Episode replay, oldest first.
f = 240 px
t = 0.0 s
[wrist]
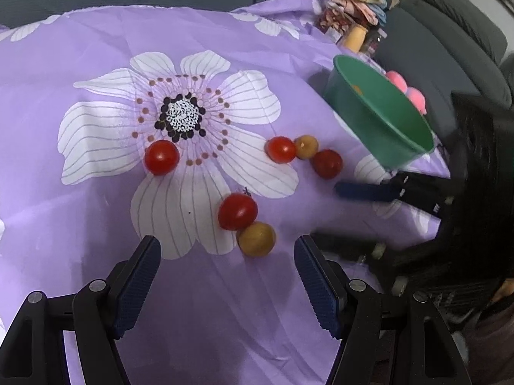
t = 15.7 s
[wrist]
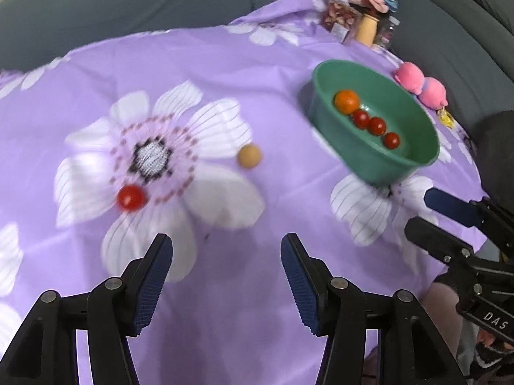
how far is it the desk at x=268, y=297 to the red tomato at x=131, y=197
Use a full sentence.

The straight-line distance between the desk at x=268, y=297 and the red tomato at x=131, y=197 is 153 millimeters.

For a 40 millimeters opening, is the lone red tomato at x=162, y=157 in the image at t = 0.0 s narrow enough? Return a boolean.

True

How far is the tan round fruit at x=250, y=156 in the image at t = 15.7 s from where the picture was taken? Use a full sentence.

The tan round fruit at x=250, y=156 in the image at t = 15.7 s sits 248 millimeters from the camera.

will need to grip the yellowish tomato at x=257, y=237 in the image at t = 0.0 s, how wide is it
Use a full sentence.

The span of the yellowish tomato at x=257, y=237 in the image at t = 0.0 s from edge to edge is 28 millimeters.

